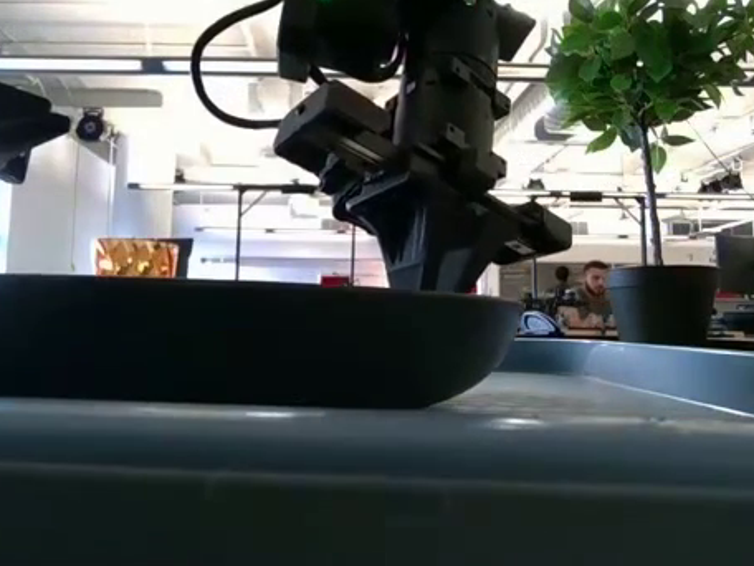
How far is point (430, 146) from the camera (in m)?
0.280
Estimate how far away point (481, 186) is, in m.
0.304
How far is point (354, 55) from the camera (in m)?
0.314
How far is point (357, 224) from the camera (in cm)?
36.3
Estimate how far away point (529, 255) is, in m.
0.343
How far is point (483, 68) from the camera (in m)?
0.303
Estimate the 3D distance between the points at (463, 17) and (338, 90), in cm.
12.2
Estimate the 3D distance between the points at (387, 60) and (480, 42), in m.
0.055
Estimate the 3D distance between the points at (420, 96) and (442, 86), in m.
0.012
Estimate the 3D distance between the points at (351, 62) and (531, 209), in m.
0.137
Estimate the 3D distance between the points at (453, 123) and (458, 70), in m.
0.030
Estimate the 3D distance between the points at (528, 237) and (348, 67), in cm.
15.3
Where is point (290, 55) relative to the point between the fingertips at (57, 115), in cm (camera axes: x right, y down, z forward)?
16.4, -2.2, -4.9
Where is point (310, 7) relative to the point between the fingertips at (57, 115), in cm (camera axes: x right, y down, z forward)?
17.6, -4.0, -7.0
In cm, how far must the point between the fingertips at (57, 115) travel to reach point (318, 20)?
19.6
